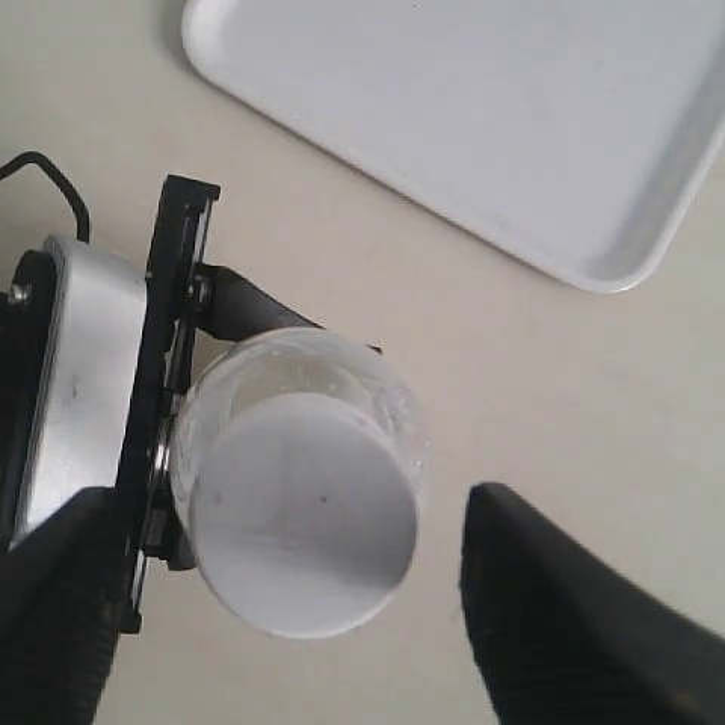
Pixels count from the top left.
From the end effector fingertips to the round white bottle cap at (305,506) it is 0.7 centimeters.
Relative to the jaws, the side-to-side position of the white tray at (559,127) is 13.9 centimeters to the right.
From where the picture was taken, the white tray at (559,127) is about 37.8 centimeters away.
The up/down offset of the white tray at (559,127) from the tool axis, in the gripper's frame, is 3.9 centimeters up.
